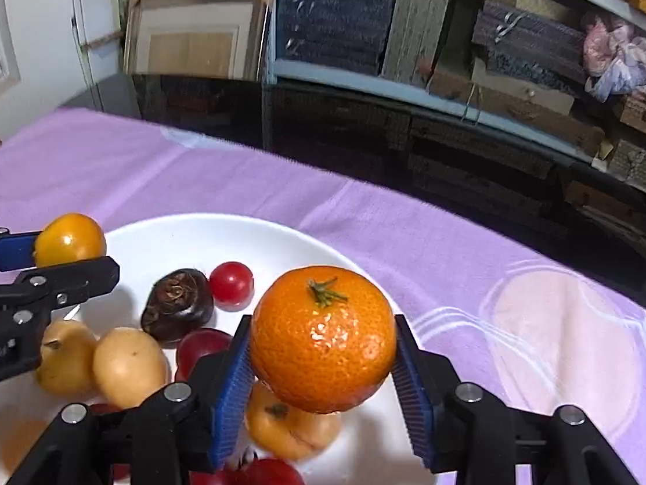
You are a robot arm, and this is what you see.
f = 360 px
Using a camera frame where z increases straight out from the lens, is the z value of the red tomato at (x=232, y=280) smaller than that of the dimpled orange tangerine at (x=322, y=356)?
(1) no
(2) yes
1
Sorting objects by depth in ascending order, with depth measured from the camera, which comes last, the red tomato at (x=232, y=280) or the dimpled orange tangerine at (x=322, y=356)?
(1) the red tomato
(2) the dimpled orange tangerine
1
